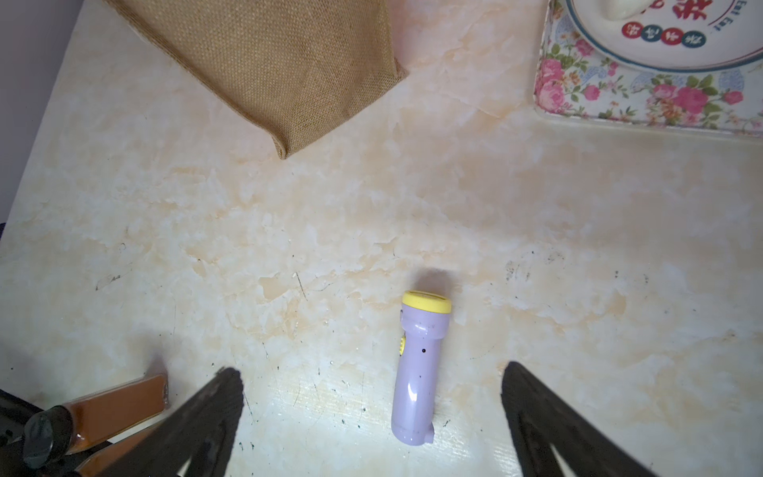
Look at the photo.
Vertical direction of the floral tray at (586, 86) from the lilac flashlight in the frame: up
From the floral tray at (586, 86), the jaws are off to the left as seen in the photo.
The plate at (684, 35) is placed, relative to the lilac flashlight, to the right in this shot.
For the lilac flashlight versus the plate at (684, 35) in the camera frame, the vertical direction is down.
